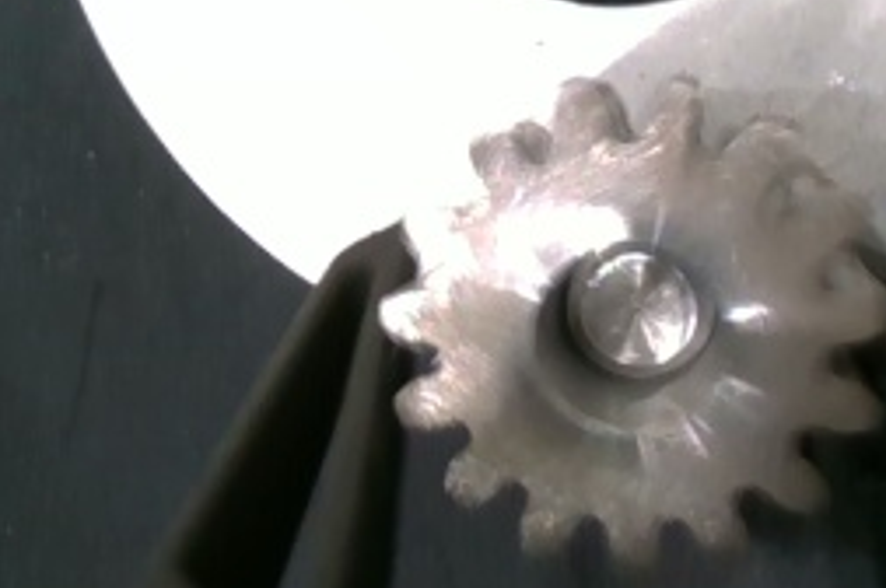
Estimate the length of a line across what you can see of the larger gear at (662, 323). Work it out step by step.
Actual span: about 4.4 cm
Edges: (383, 314), (880, 331)
Span in pixels = sqrt((880 - 383)^2 + (331 - 314)^2) = 497 px
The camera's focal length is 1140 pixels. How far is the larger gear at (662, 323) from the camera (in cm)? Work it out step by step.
Distance from the camera = focal length * actual span / span in pixels = 1140 * 4.4 / 497 = 10.1 cm
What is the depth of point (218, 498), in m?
0.083
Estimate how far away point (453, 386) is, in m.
0.100
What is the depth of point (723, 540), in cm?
10.0
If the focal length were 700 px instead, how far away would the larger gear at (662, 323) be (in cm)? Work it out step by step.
Distance from the camera = focal length * actual span / span in pixels = 700 * 4.4 / 497 = 6.2 cm
